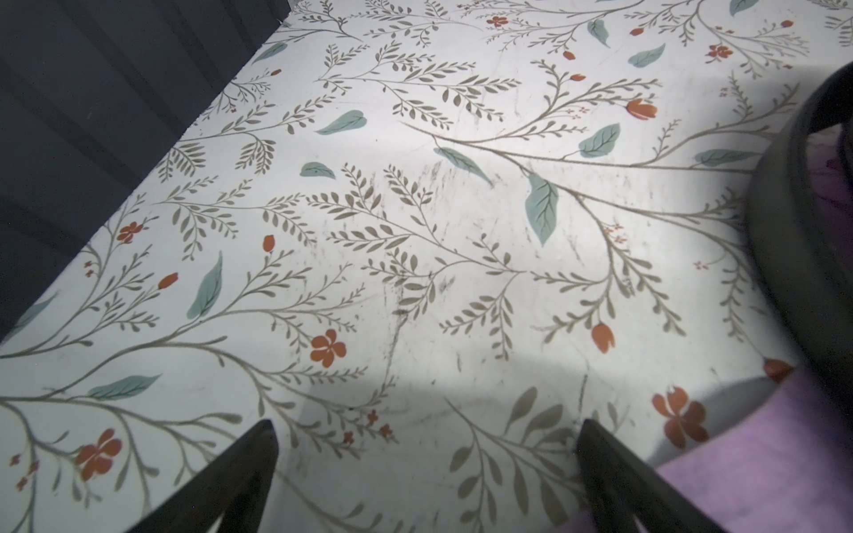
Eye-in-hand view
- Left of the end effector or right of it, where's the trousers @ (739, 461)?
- right
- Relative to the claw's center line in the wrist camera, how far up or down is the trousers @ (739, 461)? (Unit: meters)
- down by 0.003 m
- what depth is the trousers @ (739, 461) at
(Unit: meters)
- 0.091 m
